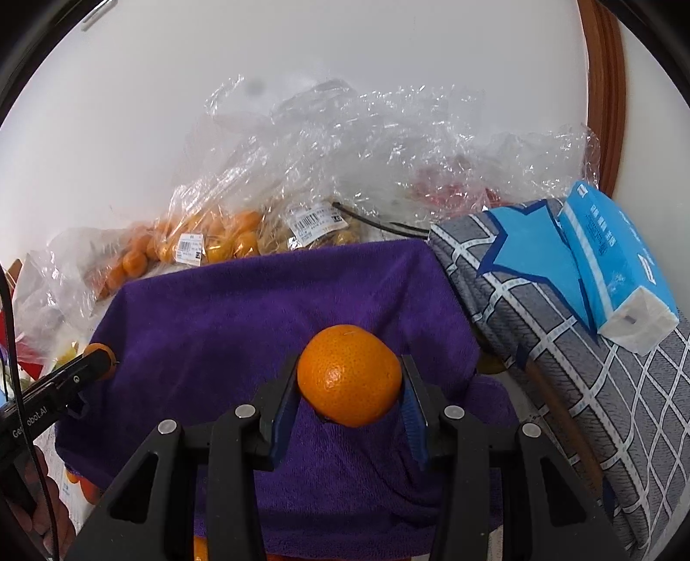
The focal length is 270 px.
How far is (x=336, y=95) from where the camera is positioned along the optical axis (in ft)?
0.88

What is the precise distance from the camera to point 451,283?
0.19 meters

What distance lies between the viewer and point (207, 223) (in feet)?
0.94

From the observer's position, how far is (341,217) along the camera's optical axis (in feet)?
0.85

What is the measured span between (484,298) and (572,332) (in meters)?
0.07

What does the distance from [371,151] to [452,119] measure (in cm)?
12.1

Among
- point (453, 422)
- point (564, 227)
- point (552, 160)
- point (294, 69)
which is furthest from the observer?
point (552, 160)

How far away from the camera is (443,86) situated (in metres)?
0.26

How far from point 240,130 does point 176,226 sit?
152 mm

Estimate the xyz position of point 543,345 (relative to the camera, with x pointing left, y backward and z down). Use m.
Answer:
(-0.109, -0.113, 0.034)

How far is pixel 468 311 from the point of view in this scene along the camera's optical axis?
0.18 metres

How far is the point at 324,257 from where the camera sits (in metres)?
0.21

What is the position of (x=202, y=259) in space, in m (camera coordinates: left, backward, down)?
(0.161, -0.270, -0.025)

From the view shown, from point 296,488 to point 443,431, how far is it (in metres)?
0.10

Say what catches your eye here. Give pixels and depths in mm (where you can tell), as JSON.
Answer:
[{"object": "blue tissue pack", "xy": [617, 263]}, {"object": "bigger orange", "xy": [349, 374], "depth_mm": 90}, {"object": "checked cushion", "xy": [560, 345], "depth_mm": 109}]

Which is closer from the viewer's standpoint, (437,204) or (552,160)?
(437,204)

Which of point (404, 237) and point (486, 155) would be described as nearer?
point (404, 237)

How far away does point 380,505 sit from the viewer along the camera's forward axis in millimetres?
99
